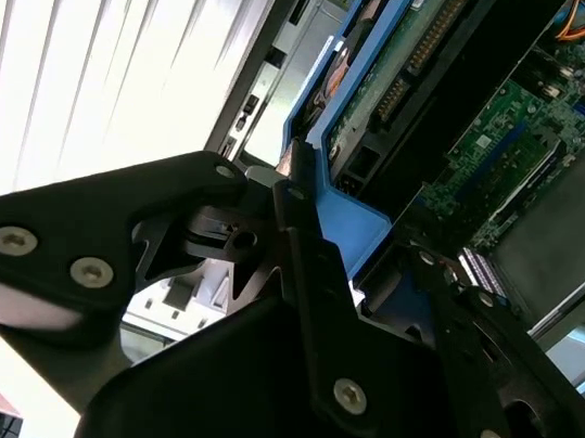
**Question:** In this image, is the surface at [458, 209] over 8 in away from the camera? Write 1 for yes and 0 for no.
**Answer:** 1

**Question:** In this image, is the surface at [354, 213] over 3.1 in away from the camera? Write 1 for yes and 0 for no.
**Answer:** 1

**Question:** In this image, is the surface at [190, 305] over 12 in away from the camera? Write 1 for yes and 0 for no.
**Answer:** 1

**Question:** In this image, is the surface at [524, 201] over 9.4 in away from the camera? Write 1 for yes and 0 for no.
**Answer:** 1

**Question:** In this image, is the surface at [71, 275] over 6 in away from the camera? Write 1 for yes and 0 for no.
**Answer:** 0

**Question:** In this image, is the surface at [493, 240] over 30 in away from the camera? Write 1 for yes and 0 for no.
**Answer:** 0

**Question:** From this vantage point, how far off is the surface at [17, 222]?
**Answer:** Approximately 2.8 in

